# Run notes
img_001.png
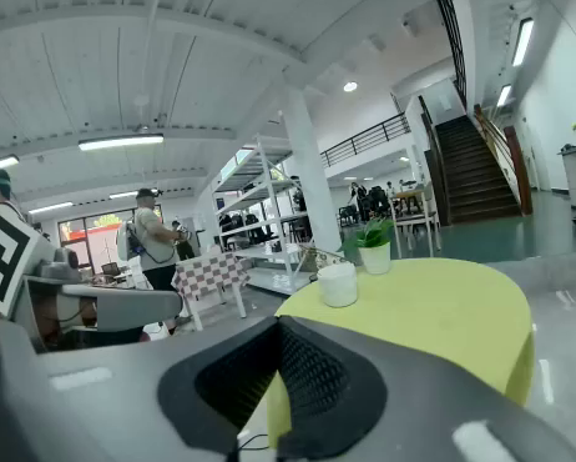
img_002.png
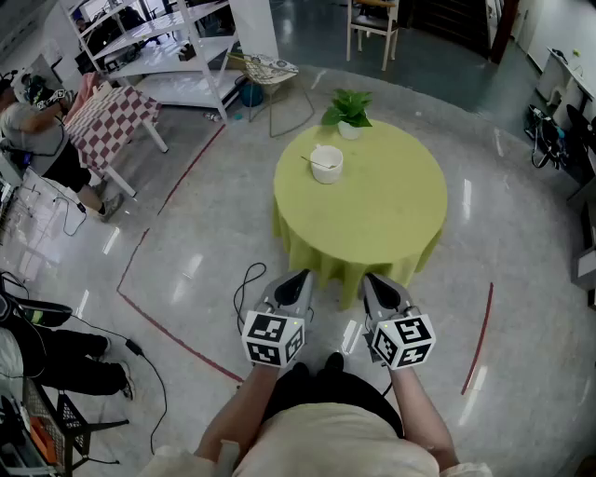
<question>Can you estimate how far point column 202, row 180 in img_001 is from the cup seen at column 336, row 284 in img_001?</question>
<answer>5.27 m or so.</answer>
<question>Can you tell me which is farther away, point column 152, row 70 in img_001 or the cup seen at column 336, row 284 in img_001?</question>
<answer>Point column 152, row 70 in img_001 sits farther back.</answer>
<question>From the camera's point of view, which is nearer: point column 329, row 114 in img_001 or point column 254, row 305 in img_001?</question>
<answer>Point column 254, row 305 in img_001, by the look of it.</answer>
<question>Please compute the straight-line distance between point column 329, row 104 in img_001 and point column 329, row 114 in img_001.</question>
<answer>Around 0.39 m.</answer>
